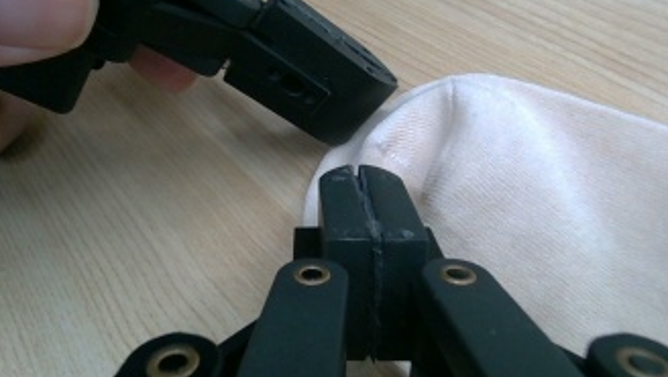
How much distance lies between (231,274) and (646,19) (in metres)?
0.152

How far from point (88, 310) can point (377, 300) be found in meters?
0.081

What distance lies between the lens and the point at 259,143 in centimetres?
13.4

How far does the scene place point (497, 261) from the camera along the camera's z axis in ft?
0.353

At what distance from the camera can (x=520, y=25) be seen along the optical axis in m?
0.149

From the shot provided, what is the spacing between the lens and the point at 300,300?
0.207 ft

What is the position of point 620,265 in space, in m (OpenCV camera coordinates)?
(0.065, 0.018, 0.103)

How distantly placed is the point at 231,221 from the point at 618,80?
0.121 meters

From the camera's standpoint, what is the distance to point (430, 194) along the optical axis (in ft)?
0.357

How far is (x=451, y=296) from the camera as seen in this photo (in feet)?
0.212

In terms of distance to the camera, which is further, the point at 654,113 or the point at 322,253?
the point at 654,113

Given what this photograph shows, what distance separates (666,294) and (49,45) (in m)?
0.135

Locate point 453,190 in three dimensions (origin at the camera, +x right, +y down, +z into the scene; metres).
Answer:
(0.031, 0.001, 0.117)

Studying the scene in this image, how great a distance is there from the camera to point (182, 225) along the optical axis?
12.2 cm

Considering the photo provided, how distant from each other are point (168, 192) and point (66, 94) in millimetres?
38

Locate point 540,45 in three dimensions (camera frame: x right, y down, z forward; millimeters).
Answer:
(67, -46, 144)

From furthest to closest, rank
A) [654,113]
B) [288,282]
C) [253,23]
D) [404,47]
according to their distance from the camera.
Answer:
[404,47], [654,113], [253,23], [288,282]

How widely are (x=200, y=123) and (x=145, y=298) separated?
0.057 m

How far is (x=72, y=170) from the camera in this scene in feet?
0.447

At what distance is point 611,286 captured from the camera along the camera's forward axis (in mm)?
101

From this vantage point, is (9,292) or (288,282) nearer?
(288,282)

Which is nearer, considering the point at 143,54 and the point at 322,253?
the point at 322,253

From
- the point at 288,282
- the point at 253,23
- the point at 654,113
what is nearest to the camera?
the point at 288,282
